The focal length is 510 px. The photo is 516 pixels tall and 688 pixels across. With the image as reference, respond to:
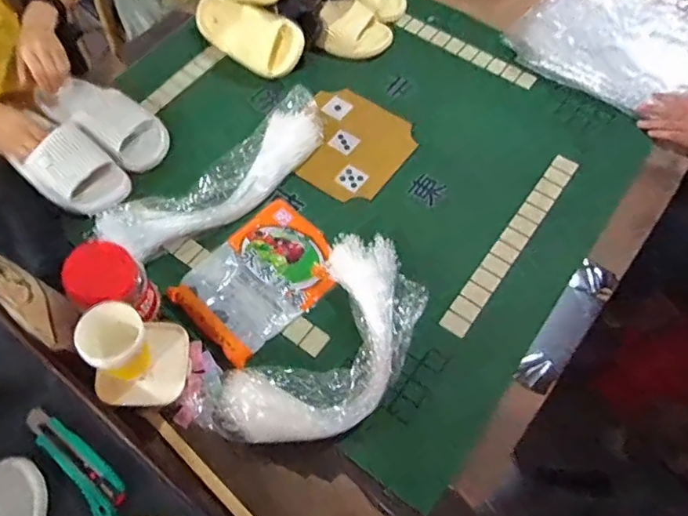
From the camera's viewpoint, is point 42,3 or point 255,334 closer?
point 255,334

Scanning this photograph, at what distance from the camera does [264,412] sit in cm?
61.4

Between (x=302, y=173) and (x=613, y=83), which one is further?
(x=613, y=83)

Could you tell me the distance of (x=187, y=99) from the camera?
3.152 feet

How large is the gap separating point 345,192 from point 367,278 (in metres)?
0.20

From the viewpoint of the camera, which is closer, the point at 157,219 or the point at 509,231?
the point at 157,219

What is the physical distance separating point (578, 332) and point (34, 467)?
0.73 metres

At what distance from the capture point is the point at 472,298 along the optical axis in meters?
0.78

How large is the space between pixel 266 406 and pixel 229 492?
0.395 feet

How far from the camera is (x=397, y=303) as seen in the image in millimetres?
703

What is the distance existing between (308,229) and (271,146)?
6.55 inches

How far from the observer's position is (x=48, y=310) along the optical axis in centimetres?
58.3

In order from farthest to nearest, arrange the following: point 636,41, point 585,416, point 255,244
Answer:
point 585,416 → point 636,41 → point 255,244

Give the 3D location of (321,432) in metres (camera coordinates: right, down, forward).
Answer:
(-0.030, 0.223, 0.639)

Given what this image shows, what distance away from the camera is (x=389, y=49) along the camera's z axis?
1.04 m

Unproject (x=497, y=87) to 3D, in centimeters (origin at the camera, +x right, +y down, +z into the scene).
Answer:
(29.0, -32.5, 103.0)

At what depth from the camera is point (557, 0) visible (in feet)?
3.52

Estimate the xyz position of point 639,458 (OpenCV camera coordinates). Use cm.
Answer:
(70.4, 48.4, 125.8)

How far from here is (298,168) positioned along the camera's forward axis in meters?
0.87

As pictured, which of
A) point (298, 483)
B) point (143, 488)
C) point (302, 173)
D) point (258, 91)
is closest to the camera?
point (143, 488)

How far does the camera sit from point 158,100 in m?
0.94

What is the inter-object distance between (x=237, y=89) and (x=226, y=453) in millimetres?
668

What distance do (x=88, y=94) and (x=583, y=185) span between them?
0.91 metres
